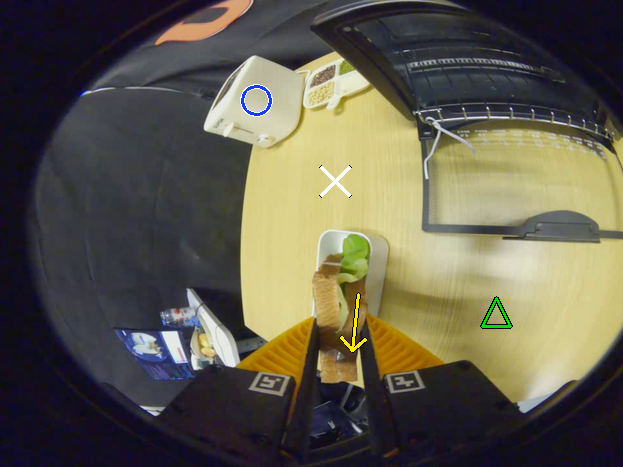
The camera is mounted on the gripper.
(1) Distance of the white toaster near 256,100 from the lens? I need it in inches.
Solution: around 10.0 inches
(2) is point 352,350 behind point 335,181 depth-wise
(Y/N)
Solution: N
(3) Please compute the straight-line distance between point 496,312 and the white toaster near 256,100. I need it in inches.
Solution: around 17.7 inches
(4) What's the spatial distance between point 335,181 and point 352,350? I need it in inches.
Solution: around 10.0 inches
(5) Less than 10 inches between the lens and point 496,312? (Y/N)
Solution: Y
